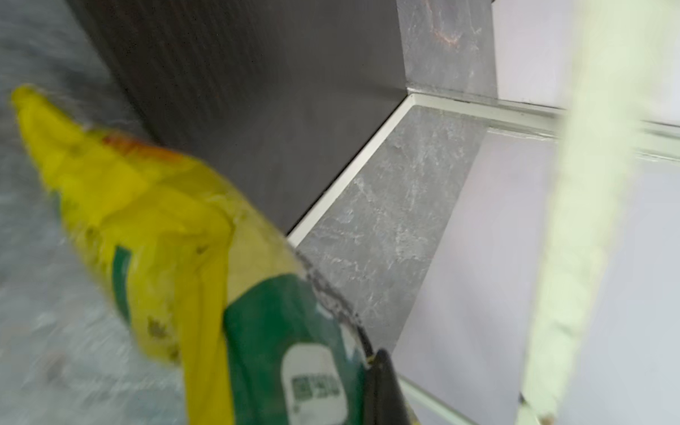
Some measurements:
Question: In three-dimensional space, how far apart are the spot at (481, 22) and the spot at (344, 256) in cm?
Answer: About 32.7 centimetres.

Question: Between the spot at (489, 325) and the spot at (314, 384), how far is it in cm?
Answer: About 49.4 centimetres.

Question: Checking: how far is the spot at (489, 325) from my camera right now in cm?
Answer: About 51.1 centimetres.

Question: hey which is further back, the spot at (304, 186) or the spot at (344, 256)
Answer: The spot at (344, 256).

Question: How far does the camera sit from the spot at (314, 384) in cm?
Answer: About 7.2 centimetres.

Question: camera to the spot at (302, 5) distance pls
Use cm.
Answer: About 20.4 centimetres.

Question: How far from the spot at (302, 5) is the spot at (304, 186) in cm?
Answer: About 10.6 centimetres.

